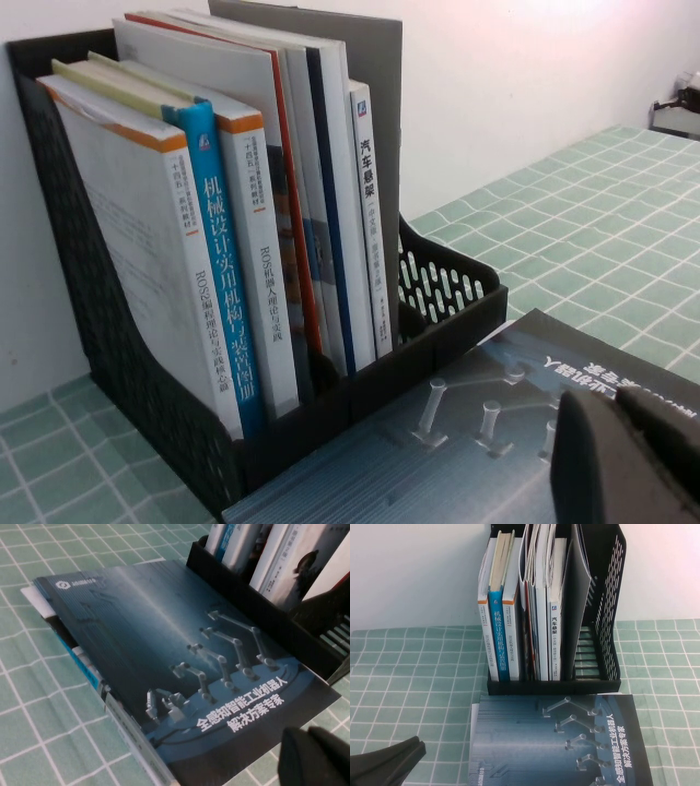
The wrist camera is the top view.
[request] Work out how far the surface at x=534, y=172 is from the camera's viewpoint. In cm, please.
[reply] The surface at x=534, y=172 sits about 94.9 cm away.
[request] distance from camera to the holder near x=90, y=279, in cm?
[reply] 49.2 cm from the camera.
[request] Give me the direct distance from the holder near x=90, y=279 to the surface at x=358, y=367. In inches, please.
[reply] My estimate is 8.4 in.
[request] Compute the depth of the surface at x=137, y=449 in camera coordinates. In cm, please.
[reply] 51.4 cm.
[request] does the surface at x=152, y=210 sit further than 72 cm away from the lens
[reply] no
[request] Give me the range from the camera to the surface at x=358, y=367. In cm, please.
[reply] 42.9 cm.
